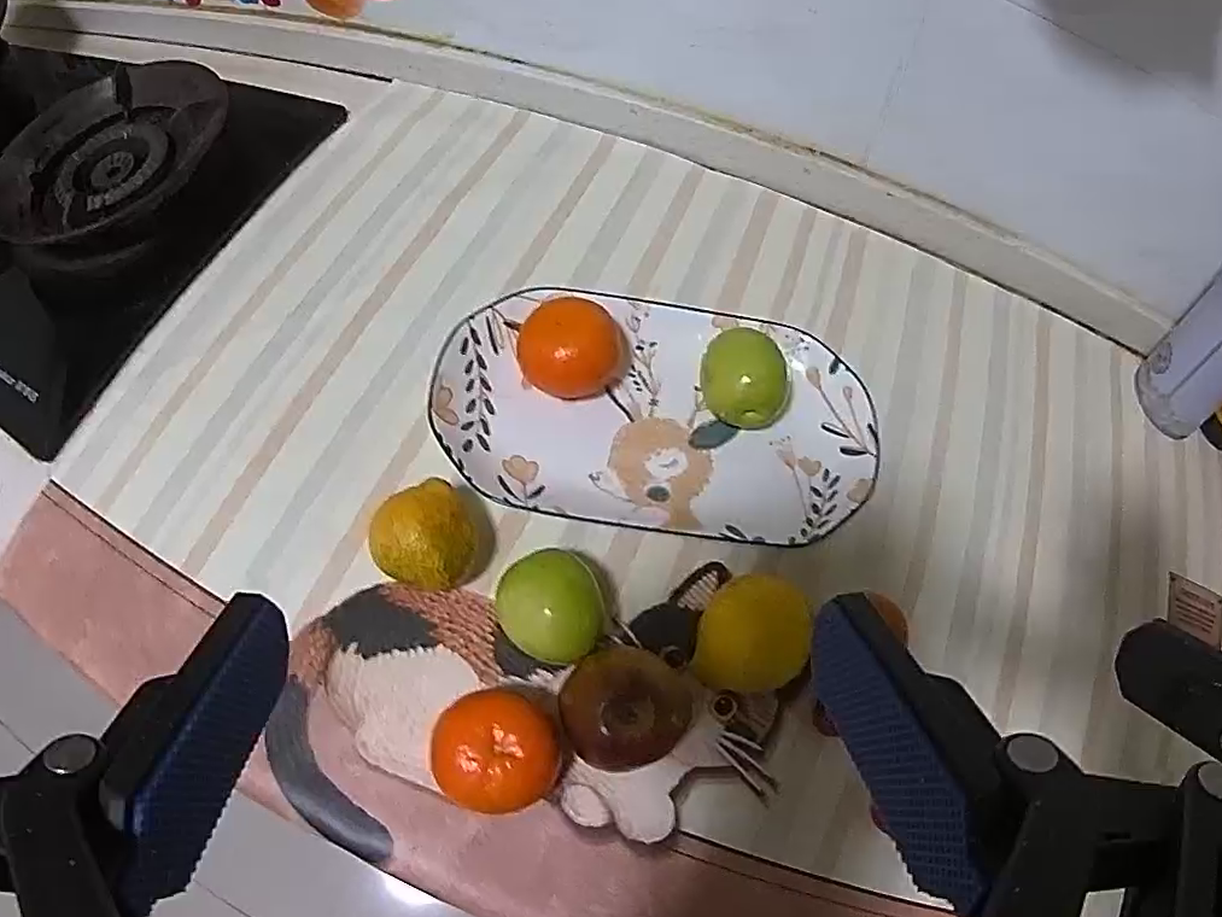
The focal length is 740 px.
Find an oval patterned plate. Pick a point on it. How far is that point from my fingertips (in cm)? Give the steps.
Where the fingertips would meet: pixel (544, 587), depth ≈ 13.1 cm
Oval patterned plate: pixel (783, 504), depth ≈ 42.7 cm
Forward = object depth − fingertip depth = 42.7 − 13.1 = 29.6 cm
Right of the fingertips ≈ 14.3 cm
Down from the fingertips ≈ 3.2 cm
Straight-line distance = √(forward² + right² + down²) = √(29.6² + 14.3² + 3.2²) = 33.0 cm
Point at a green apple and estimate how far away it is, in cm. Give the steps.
Pixel: (550, 603)
Edges: (512, 562), (595, 645)
Span in the image = √((595 − 512)² + (645 − 562)²) = 117 px
Physical span ≈ 6.0 cm
Depth = focal length × physical span ÷ span in the image = 740 × 6.0 ÷ 117 = 37.9 cm
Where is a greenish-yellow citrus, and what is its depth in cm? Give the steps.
Pixel: (427, 535)
Edges: (369, 533), (475, 533)
Span in the image = 475 − 369 = 106 px
Physical span ≈ 5.5 cm
Depth = focal length × physical span ÷ span in the image = 740 × 5.5 ÷ 106 = 38.4 cm
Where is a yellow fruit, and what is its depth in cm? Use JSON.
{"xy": [755, 634], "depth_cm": 34.4}
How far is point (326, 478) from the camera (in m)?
0.442
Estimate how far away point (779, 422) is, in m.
0.459
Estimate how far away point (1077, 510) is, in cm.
43.4
